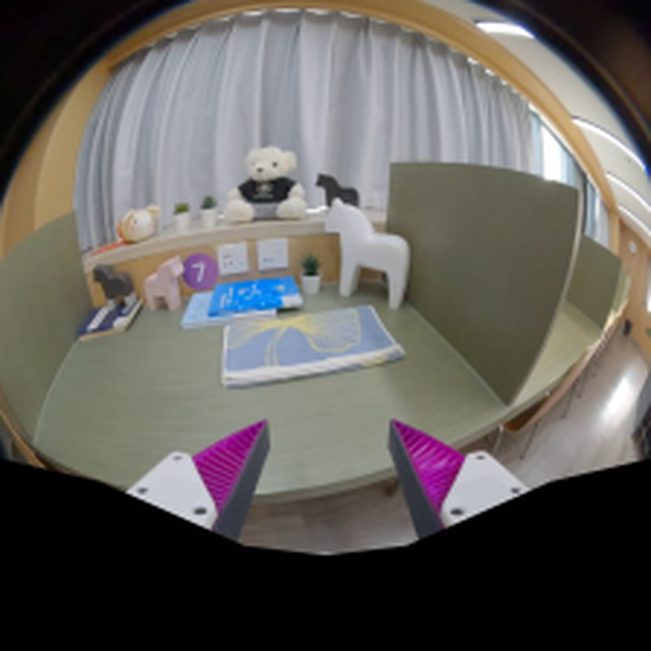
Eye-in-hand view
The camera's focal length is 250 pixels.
### i need the depth for the surface at (419, 260)
(Unit: millimetres) Reply in plain English.
The z-distance from the camera to the surface at (419, 260) is 599 millimeters.

### Looking from the camera, how much further away is the surface at (376, 274) than the surface at (181, 277) in millimetres? Reply in plain English.
The distance from the camera to the surface at (376, 274) exceeds that to the surface at (181, 277) by 154 millimeters.

### how far apart the surface at (379, 120) and the surface at (489, 414)
(Unit: millimetres) Reply in plain English.
The 3D distance between the surface at (379, 120) and the surface at (489, 414) comes to 1265 millimeters.

### Which would the camera see as farther away: the surface at (489, 414) or the surface at (379, 120)? Reply in plain English.
Between the surface at (379, 120) and the surface at (489, 414), the one that lies farther from the camera is the surface at (379, 120).

### Taking 300 millimeters as the threshold, is the surface at (449, 324) beyond it from the camera?
Yes.

